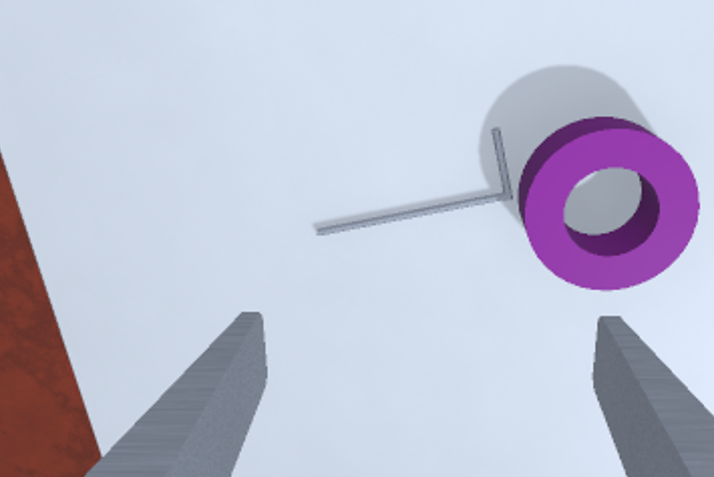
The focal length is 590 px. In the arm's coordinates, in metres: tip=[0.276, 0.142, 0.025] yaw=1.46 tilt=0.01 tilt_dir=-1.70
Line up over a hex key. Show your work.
Hex key: at (437, 208)
Where the gripper would land: (434, 172)
Offset right in the image: about 0.001 m
Offset up in the image: about -0.013 m
Image right, in the arm's axes = (cos(yaw), sin(yaw)) = (cos(1.46), sin(1.46)) = (0.111, 0.994)
Image up, in the arm's axes = (-sin(yaw), cos(yaw)) = (-0.994, 0.111)
Move = offset right * image right + offset up * image up = 0.001 * (0.111, 0.994) + (-0.013) * (-0.994, 0.111) = (0.013, 0.000) m
Target = tip + move = (0.276, 0.142) + (0.013, 0.000) = (0.289, 0.142) m
Length of the move = sqrt(0.013^2 + 0.000^2) = 0.013 m
Lined up before the move (within 0.02 m)? 0.013 < 0.02, so yes
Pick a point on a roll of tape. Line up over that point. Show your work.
Roll of tape: at (638, 234)
Where the gripper would land: (434, 172)
Offset right in the image: about 0.071 m
Offset up in the image: about -0.018 m
Image right, in the arm's axes = (cos(yaw), sin(yaw)) = (cos(1.46), sin(1.46)) = (0.111, 0.994)
Image up, in the arm's axes = (-sin(yaw), cos(yaw)) = (-0.994, 0.111)
Move = offset right * image right + offset up * image up = 0.071 * (0.111, 0.994) + (-0.018) * (-0.994, 0.111) = (0.026, 0.069) m
Target = tip + move = (0.276, 0.142) + (0.026, 0.069) = (0.302, 0.211) m
Length of the move = sqrt(0.026^2 + 0.069^2) = 0.074 m
Lined up before the move (within 0.02 m)? 0.074 >= 0.02, so no
